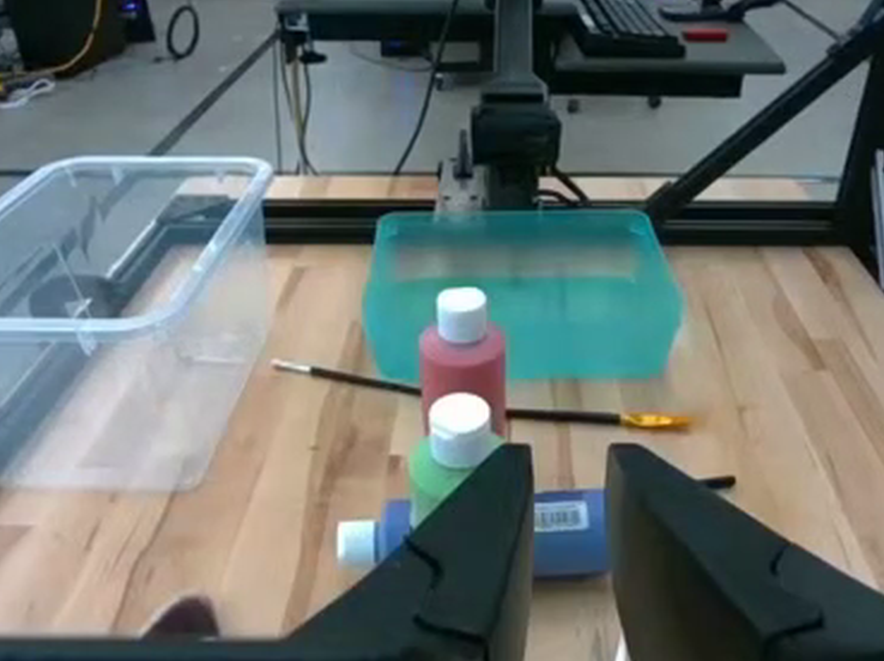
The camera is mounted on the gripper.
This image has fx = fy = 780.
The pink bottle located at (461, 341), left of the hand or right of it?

left

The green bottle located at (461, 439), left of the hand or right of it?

left

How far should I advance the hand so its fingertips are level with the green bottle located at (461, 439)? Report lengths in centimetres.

20.2 centimetres

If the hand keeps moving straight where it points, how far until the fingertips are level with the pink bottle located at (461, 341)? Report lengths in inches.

11.9 inches

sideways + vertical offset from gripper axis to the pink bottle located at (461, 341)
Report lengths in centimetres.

3.4 centimetres left; 9.0 centimetres down

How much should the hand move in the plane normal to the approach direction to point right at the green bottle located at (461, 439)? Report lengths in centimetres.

2.8 centimetres left; 9.9 centimetres down

